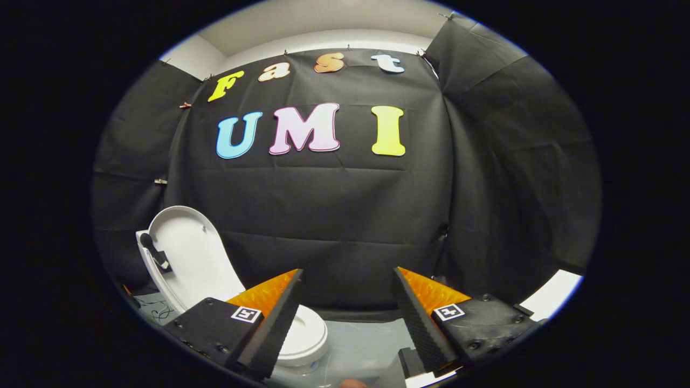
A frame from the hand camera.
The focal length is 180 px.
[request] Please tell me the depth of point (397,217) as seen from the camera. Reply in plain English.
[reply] Looks like 28.8 inches.
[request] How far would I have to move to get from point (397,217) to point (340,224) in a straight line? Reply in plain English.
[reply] Approximately 9.7 inches.
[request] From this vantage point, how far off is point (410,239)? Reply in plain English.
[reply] The camera is 28.7 inches from point (410,239).
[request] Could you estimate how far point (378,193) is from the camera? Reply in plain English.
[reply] I'd say 28.9 inches.
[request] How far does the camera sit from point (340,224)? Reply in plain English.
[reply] 29.1 inches.
